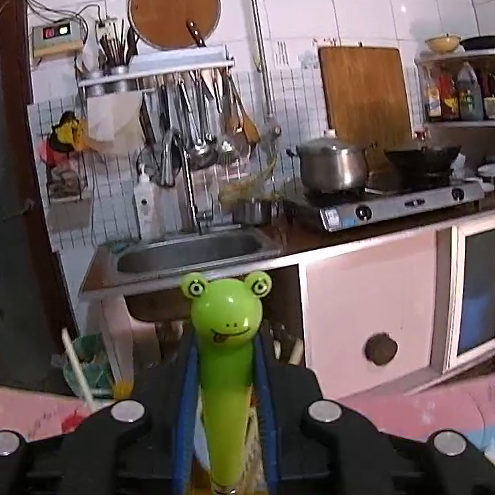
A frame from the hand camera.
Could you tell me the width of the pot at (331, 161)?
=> Around 0.24 m.
